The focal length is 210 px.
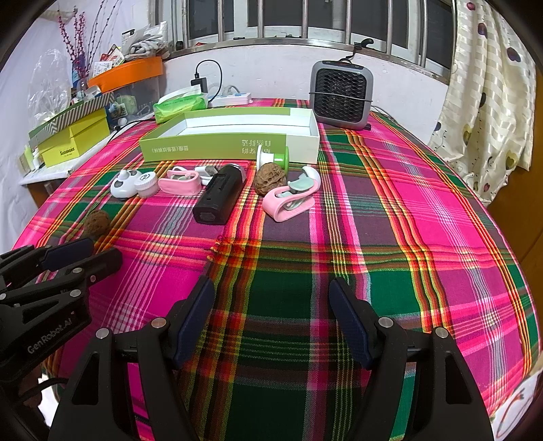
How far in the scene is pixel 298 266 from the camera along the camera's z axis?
136 mm

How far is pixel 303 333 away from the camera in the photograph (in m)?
0.103

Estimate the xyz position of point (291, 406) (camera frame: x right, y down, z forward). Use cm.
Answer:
(1.0, 8.7, 7.3)

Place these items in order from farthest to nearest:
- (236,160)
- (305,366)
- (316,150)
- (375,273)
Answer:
(236,160), (316,150), (375,273), (305,366)

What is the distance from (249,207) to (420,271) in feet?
0.495

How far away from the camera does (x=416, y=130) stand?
22.18 inches

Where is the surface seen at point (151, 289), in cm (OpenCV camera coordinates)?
(-8.0, 4.2, 12.0)

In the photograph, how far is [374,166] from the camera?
0.796 feet

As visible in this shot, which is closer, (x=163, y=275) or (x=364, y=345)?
(x=364, y=345)

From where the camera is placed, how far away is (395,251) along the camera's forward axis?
142 mm

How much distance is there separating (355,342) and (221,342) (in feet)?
0.226

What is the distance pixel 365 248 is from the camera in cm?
14.6

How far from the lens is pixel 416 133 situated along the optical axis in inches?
22.43

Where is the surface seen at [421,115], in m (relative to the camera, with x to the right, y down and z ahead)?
(0.541, -0.402, 0.517)

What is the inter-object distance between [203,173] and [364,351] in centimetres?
20.2

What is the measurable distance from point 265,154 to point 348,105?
0.236m

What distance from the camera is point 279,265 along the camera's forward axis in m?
0.137

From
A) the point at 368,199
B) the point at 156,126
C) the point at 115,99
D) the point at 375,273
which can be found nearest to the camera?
the point at 375,273

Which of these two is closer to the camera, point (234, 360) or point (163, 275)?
point (234, 360)

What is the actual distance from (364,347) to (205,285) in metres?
0.080

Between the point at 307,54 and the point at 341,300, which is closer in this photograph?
the point at 341,300

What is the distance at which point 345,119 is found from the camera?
332 millimetres

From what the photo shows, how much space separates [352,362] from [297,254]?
3.17 inches
